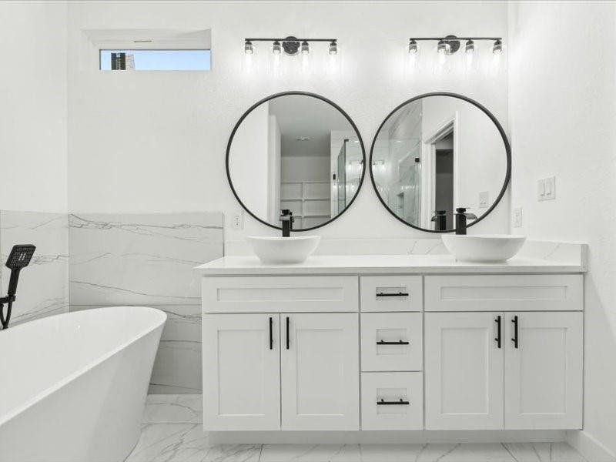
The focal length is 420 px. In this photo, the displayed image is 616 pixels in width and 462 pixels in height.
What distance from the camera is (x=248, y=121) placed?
2.54 m

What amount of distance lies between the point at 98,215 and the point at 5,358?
980 millimetres

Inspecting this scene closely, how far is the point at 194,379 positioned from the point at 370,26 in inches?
95.4

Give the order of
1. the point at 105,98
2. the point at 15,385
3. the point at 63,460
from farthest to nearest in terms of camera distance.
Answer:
the point at 105,98 → the point at 15,385 → the point at 63,460

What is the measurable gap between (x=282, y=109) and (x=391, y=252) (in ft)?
3.60

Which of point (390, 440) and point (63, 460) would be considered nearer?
point (63, 460)

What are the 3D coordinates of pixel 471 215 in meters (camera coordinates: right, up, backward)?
(0.87, 0.08, -2.22)

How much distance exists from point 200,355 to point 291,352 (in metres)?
0.89

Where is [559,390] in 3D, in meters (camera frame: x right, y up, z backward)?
(1.16, -0.73, -1.92)

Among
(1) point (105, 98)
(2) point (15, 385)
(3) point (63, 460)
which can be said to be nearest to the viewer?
(3) point (63, 460)

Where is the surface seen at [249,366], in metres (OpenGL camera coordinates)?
(-0.27, -0.63, -1.93)

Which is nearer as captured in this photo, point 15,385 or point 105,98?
point 15,385

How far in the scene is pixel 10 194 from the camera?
2078 mm

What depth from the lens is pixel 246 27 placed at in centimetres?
254

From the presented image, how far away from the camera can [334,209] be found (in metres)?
2.54

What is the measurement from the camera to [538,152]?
2.26 metres

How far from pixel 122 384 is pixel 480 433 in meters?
1.67

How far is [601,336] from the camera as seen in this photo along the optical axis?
1812 millimetres

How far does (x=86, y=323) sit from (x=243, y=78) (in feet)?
5.43

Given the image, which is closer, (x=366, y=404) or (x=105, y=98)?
(x=366, y=404)

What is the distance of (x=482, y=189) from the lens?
99.8 inches

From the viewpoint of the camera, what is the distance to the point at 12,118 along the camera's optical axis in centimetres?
210

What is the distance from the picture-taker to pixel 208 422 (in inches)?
75.9
